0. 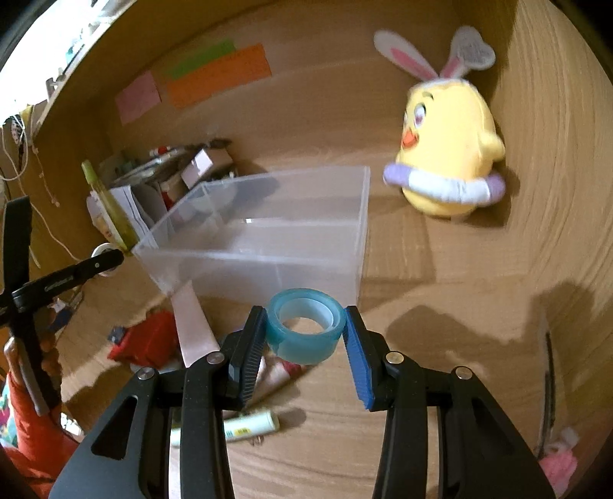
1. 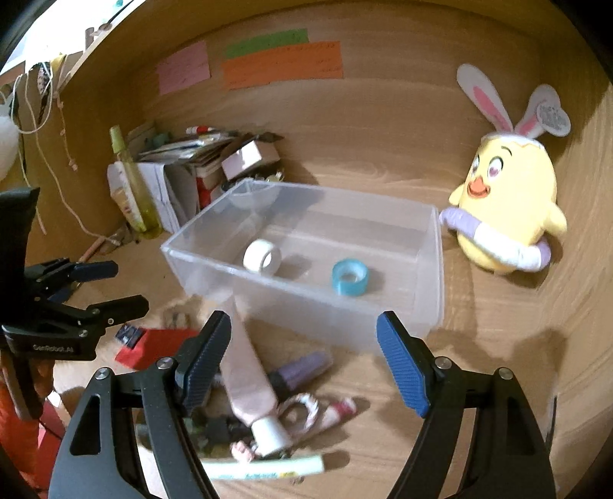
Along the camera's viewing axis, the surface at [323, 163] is 379 millimeters out.
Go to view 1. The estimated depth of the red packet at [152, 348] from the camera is 181 millimeters.
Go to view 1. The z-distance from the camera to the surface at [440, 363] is 68 millimeters.
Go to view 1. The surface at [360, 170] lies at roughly 365 millimeters from the camera.
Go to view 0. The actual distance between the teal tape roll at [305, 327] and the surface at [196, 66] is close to 455 millimeters.
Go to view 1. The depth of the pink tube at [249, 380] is 153 millimeters.
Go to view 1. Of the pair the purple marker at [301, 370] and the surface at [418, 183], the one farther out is the surface at [418, 183].
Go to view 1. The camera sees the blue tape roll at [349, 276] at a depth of 253 millimeters.
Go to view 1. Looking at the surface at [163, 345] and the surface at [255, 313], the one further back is the surface at [255, 313].
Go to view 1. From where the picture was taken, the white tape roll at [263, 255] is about 248 millimeters away.
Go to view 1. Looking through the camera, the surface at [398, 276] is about 261 millimeters away.
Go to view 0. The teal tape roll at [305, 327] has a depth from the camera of 206 millimeters.
